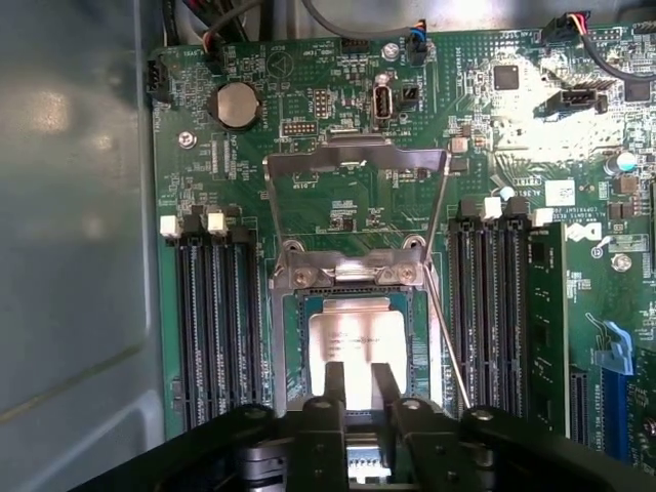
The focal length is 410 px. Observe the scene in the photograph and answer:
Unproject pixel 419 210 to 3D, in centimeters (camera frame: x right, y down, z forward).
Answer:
(4.2, -1.8, 18.3)

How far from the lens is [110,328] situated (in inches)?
5.98

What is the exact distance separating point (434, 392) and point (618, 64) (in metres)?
0.17

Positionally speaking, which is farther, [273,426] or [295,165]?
[295,165]

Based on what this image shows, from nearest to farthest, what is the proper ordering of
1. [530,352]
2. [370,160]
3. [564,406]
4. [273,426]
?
1. [273,426]
2. [370,160]
3. [564,406]
4. [530,352]

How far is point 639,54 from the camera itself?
18.0cm

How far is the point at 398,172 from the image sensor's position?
18.3cm

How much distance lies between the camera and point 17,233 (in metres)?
0.11

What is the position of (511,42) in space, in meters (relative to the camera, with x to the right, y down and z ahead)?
(0.084, -0.094, 0.181)

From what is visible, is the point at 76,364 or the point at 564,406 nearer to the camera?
the point at 76,364

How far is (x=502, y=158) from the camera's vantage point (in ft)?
0.60

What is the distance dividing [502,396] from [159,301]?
163 millimetres

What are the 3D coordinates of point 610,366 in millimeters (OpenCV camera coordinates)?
(124, 51, 175)

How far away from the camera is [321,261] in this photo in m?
0.18

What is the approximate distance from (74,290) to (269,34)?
150mm

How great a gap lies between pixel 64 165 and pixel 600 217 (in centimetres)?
21.5

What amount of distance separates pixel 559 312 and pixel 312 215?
109mm

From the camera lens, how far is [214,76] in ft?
0.61

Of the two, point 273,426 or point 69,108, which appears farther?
point 69,108

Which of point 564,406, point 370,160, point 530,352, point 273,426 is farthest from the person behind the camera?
point 530,352

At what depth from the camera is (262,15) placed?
0.658ft

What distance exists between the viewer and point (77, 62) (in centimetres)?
13.5

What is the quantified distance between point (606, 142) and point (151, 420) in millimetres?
243
